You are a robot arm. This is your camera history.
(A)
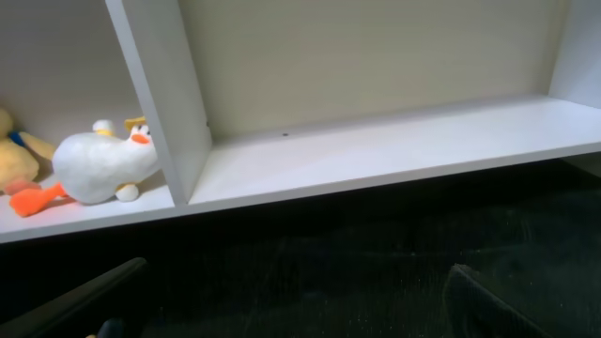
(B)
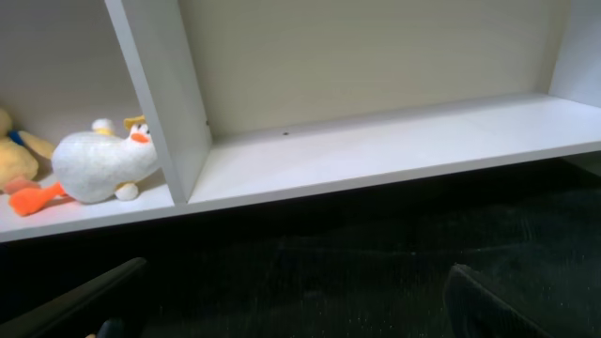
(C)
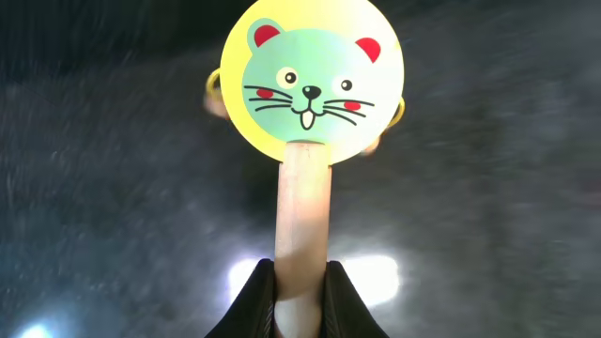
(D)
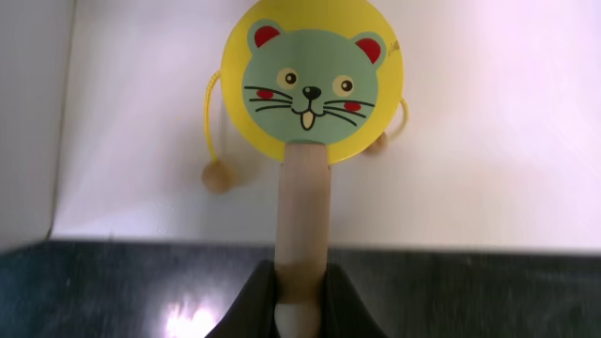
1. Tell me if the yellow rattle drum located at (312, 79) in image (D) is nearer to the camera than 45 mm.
No.
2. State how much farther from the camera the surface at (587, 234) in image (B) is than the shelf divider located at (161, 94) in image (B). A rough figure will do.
58 mm.
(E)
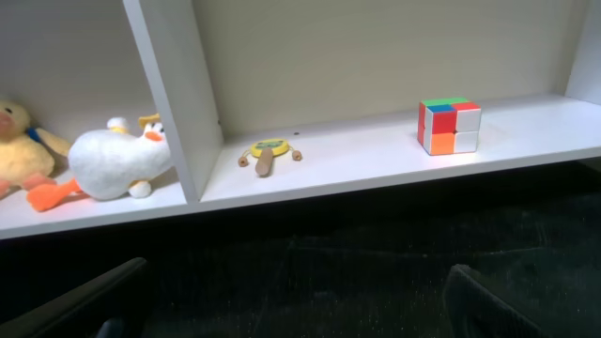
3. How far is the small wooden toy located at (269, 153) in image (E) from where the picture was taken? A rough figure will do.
373 mm.
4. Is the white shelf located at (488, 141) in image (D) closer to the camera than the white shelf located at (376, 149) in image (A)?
Yes.
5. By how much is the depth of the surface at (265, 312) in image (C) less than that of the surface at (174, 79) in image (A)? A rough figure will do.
240 mm.
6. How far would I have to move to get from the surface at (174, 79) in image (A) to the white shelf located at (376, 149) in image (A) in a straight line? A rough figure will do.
235 mm.
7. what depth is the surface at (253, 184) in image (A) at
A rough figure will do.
327 mm.
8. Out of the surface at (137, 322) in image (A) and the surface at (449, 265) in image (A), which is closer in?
The surface at (137, 322) in image (A).
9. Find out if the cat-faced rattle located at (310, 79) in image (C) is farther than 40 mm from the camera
Yes.
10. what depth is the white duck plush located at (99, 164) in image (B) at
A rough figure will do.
297 mm.
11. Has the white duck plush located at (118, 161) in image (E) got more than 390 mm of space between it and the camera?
No.
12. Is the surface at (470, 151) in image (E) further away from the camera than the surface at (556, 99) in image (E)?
No.
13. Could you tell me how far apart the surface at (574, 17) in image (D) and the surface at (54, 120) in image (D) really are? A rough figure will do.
385 mm.
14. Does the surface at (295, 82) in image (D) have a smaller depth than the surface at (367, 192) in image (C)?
Yes.
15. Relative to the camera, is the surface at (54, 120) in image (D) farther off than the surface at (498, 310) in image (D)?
No.
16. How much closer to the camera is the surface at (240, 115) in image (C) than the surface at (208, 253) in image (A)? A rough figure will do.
295 mm.
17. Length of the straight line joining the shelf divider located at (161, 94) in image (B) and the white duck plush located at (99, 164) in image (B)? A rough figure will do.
97 mm.
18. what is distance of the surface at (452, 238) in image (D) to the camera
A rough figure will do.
219 mm.
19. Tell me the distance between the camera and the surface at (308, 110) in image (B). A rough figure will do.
444 mm.
